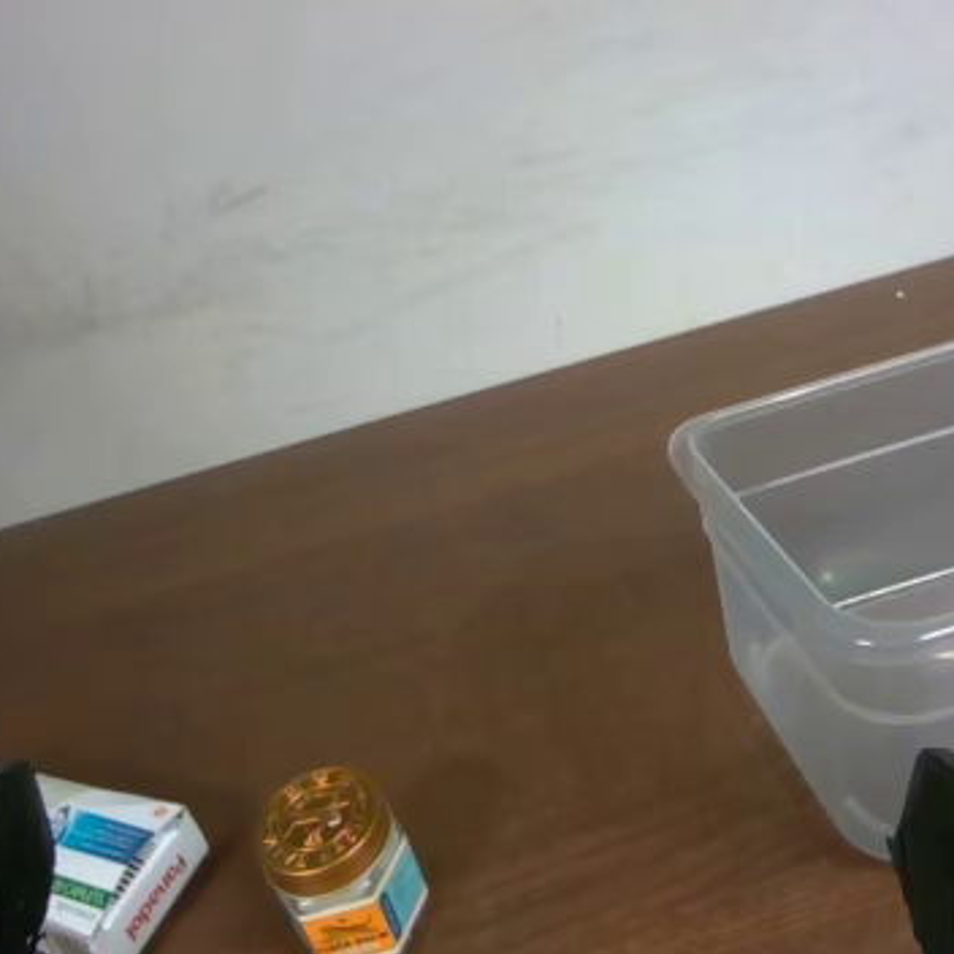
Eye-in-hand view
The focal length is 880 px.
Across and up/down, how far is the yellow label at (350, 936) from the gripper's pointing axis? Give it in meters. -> To line the gripper up with the yellow label at (350, 936) in its own frame, it should move 0.039 meters left and 0.164 meters down.
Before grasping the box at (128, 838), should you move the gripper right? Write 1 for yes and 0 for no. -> 0
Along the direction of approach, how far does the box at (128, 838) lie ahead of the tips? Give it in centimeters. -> It's 14.7 centimeters.
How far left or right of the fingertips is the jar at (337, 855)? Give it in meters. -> 0.041 meters left to line up with the jar at (337, 855).
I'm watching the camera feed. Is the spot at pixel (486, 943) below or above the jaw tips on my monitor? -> In the frame, the spot at pixel (486, 943) is below the jaw tips.
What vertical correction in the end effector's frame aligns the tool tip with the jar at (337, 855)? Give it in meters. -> For the arm to point straight at the jar at (337, 855), its up/down shift in the tool frame is 0.132 meters down.
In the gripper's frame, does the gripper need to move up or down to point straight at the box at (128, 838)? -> In the gripper's frame, the vertical direction toward the box at (128, 838) is down.
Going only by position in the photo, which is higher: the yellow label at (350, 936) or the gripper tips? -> In the photo, the gripper tips appear higher than the yellow label at (350, 936).
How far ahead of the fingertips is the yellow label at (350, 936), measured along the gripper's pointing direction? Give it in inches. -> 4.2 inches ahead.
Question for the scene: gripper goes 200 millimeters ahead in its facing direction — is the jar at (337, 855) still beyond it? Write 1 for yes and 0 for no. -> 0
